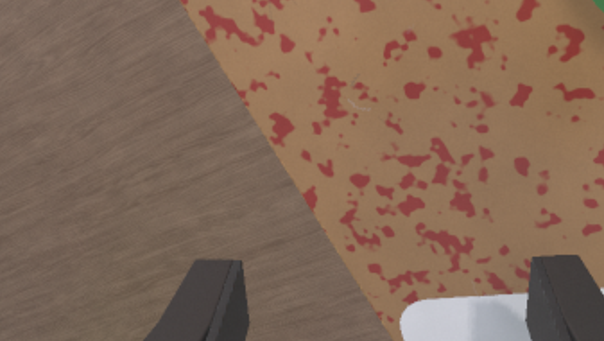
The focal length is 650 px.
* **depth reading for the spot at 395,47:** 17.5 cm
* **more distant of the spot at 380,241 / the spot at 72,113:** the spot at 72,113
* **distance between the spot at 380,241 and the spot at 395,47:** 6.6 cm
